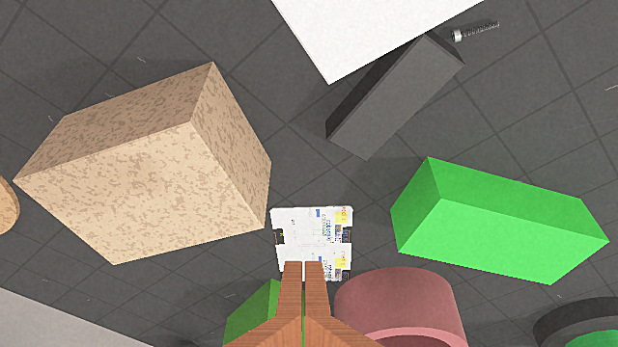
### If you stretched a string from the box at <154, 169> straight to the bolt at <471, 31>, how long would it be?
15.1cm

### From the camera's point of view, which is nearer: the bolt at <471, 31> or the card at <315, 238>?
The bolt

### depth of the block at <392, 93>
18.2cm

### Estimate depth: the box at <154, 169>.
17.0cm

